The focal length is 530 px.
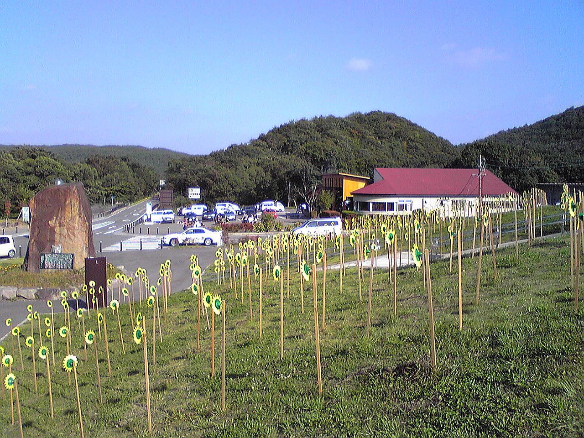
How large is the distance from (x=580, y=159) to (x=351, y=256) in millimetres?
61401

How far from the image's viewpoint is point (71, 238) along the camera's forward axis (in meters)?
17.3

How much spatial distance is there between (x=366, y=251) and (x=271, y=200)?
5670 centimetres

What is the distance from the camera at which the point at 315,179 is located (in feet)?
207

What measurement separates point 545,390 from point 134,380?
5202 millimetres

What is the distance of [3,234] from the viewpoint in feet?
130

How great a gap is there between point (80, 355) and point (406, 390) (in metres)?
6.28

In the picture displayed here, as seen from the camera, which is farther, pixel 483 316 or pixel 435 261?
pixel 435 261

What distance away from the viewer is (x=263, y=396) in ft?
18.7

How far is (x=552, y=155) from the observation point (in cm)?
7075

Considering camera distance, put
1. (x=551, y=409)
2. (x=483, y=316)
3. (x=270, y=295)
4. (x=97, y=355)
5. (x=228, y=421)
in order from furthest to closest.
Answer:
(x=270, y=295), (x=97, y=355), (x=483, y=316), (x=228, y=421), (x=551, y=409)

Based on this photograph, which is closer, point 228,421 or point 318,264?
point 228,421

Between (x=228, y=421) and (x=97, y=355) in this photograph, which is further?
(x=97, y=355)

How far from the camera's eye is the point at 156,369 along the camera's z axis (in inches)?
291

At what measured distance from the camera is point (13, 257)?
2584 cm

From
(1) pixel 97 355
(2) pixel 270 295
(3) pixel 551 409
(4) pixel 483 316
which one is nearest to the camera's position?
(3) pixel 551 409

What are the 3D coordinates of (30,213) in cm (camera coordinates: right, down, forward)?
(-851, -19, 1714)

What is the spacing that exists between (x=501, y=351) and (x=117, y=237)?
32834mm

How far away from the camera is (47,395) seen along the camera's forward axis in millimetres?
7379

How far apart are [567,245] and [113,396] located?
29.4 ft

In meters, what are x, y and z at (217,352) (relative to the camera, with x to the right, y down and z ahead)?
(-1.06, 1.90, 7.49)

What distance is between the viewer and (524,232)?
16969 mm

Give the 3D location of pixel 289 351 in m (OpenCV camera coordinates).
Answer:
(-0.03, 1.75, 6.91)
